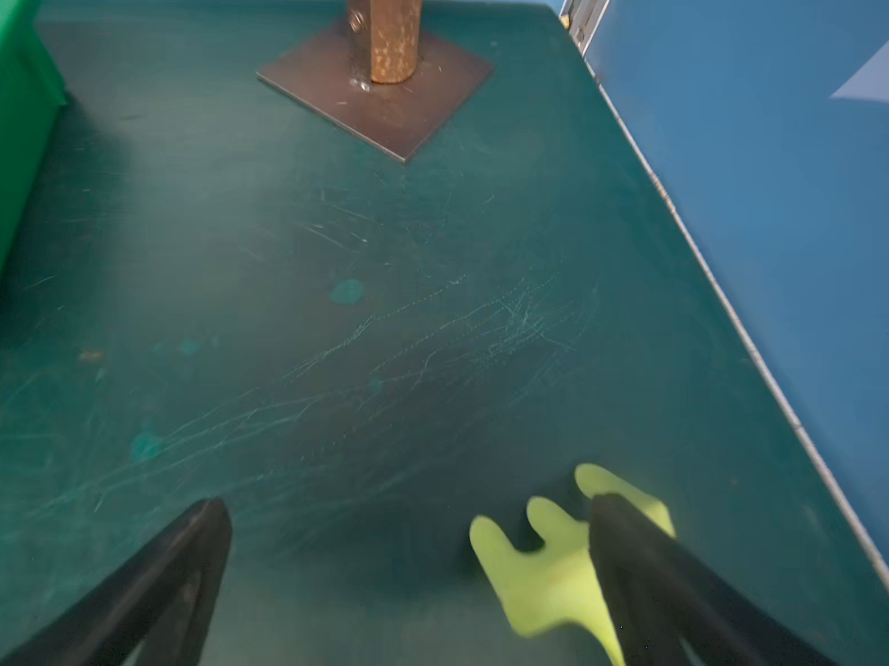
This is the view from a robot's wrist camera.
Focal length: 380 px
I need to line up with the plate at pixel (374, 92). How far sideways, in mm?
Answer:
24 mm to the left
how far till the fingertips are even with the plate at pixel (374, 92)
(in mm)
Answer:
279 mm
Give the vertical distance between the gripper's pointing direction and the plate at pixel (374, 92) in the hand-mounted camera view. (in mm)
Answer:
98 mm up
